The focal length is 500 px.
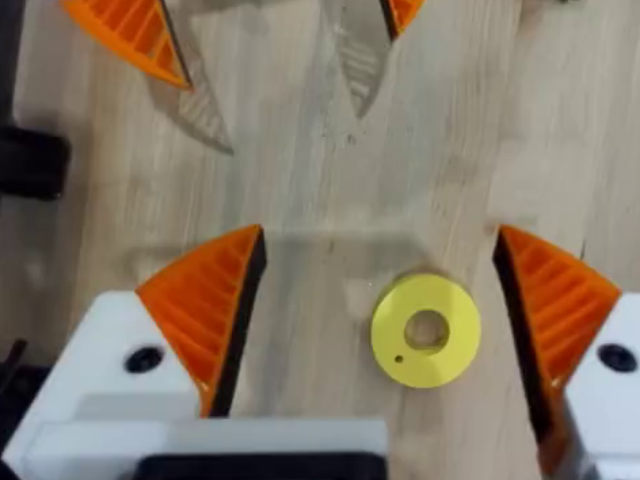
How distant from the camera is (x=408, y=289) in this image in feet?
1.241

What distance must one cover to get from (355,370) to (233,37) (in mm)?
272

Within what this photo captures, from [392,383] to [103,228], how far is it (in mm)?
250

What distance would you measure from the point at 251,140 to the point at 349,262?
0.391 ft

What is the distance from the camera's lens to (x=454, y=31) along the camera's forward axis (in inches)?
14.97

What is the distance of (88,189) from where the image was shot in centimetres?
37.6

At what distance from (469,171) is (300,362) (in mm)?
203

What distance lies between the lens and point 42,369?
384 mm

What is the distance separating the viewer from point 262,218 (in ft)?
1.259

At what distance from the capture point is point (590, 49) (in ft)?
1.267

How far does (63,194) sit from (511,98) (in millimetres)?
348

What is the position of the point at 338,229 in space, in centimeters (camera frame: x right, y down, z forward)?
(1.5, -0.8, 38.8)

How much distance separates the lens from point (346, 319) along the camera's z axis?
394 millimetres

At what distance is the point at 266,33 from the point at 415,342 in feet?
0.871

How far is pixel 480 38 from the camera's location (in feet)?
1.251

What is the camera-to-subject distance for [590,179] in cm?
39.5

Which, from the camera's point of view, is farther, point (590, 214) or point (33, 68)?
point (590, 214)

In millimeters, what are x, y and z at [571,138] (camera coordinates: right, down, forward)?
(208, -84, 391)

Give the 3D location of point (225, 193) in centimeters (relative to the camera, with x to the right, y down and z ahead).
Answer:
(-7.0, -3.5, 38.1)
